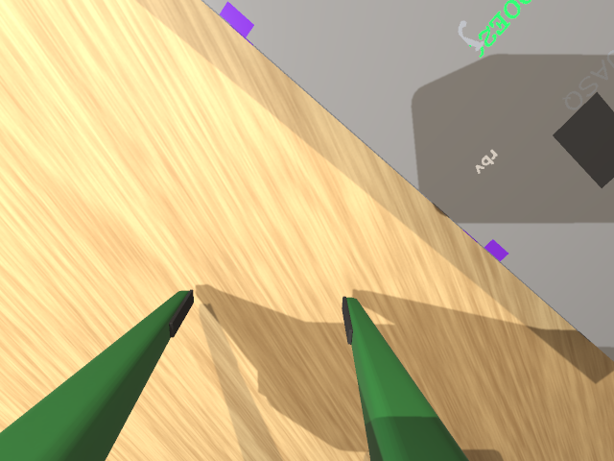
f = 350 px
### Quick one: depth of the point at (177, 184)? No need to be exact.
111 mm

### Is the point at (458, 281) nearer to the camera than the point at (199, 49), or the other way round?
the point at (199, 49)

### How far is the point at (446, 363) located from the point at (458, 281)? No need to be exact.
37 mm

### How much distance separates the camera from the point at (446, 363)? No need to be exact.
140 mm

### how far is it the point at (48, 380) to the point at (177, 184)
No need to be exact.
97 mm

### How far does the point at (410, 362) lie from the point of view of this shot? No need to be exact.
139 mm

### What's the distance from my viewpoint to the point at (14, 407)? No need to be exact.
142 mm

### Can you tell how far the point at (48, 380) is from the camera? No need to be exact.
138 mm

